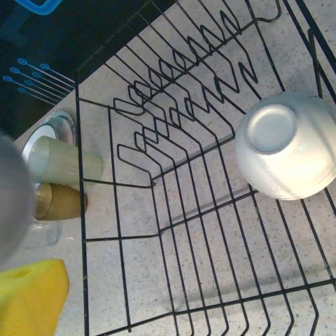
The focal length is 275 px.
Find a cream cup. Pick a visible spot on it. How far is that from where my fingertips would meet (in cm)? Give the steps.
Where the fingertips would meet: at (203, 272), depth ≈ 9.3 cm
Cream cup: at (292, 147), depth ≈ 23.9 cm
Ahead = object depth - fingertip depth = 23.9 - 9.3 = 14.6 cm
Right of the fingertips ≈ 8.1 cm
Down from the fingertips ≈ -5.5 cm
Distance = √(ahead² + right² + down²) = √(14.6² + 8.1² + (-5.5)²) = 17.6 cm
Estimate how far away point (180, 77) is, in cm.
46.5
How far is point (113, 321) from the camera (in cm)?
43.9
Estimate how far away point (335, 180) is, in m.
0.29
